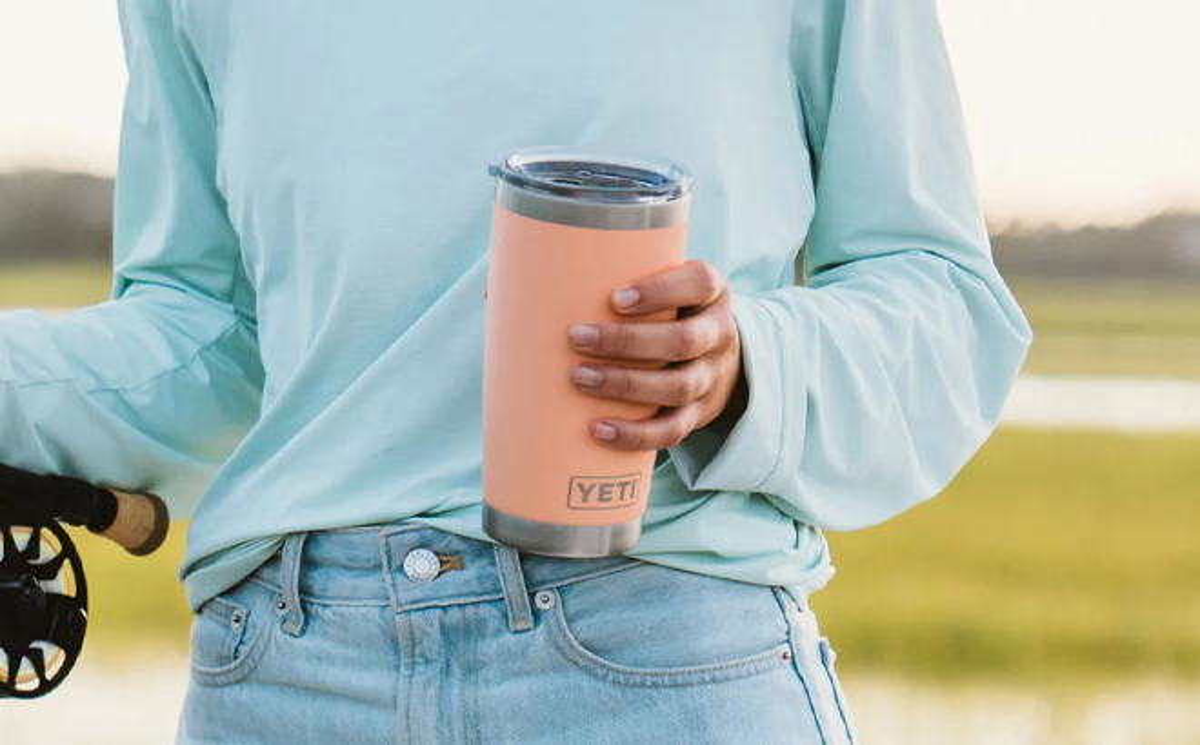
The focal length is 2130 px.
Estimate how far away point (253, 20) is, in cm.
111.1
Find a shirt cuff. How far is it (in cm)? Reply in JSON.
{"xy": [755, 426], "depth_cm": 97.1}
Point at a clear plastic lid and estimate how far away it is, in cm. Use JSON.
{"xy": [593, 175], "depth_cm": 92.1}
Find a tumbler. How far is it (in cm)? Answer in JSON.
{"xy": [531, 351], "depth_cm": 91.0}
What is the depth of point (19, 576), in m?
1.139
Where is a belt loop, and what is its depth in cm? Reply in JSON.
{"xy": [293, 582], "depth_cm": 107.1}
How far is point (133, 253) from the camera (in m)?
1.253
